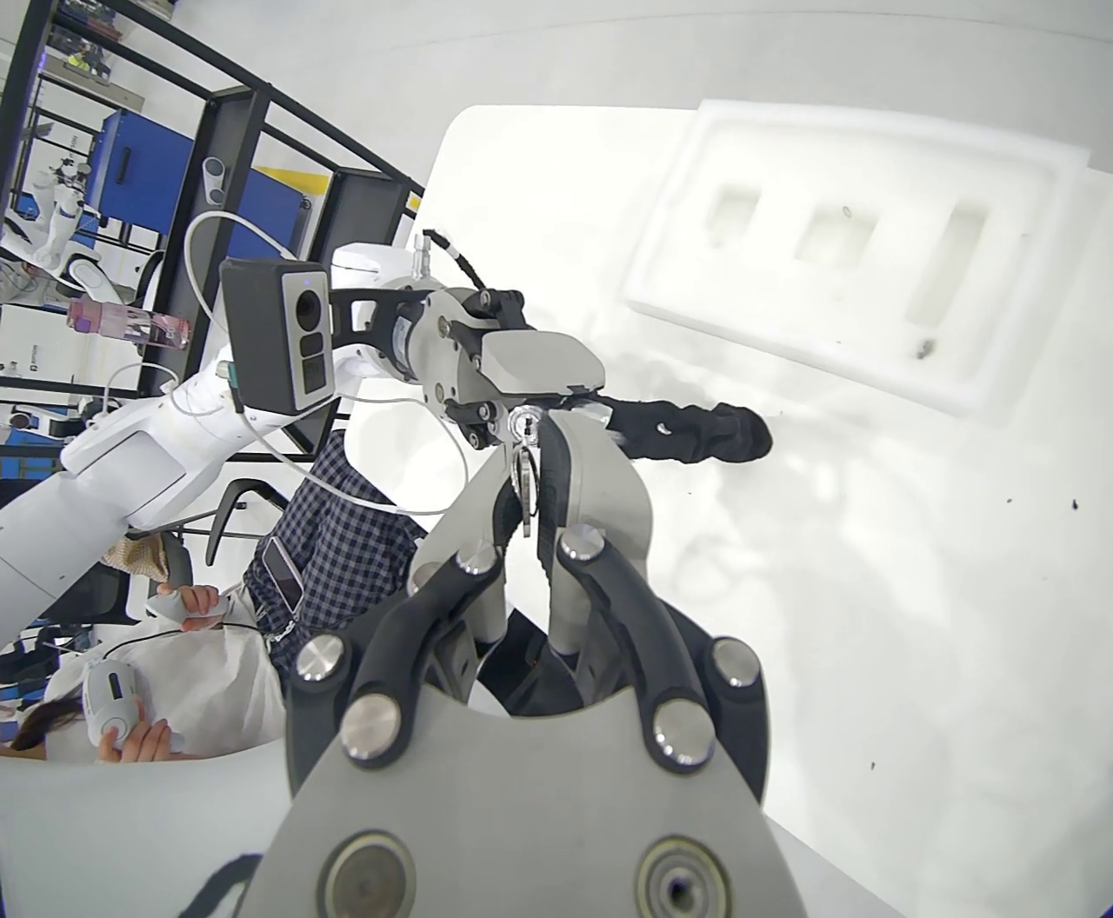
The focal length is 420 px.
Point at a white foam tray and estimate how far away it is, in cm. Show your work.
Position in the image: (883, 249)
Edges: (810, 365), (891, 112)
Size in the image = √((891 - 810)² + (365 - 112)²) = 266 px
Physical size ≈ 21.6 cm
Distance from the camera = focal length · physical size / size in the image = 420 · 21.6 / 266 = 34.1 cm
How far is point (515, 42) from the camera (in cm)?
129.1
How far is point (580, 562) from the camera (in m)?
0.079
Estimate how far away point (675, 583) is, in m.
0.421
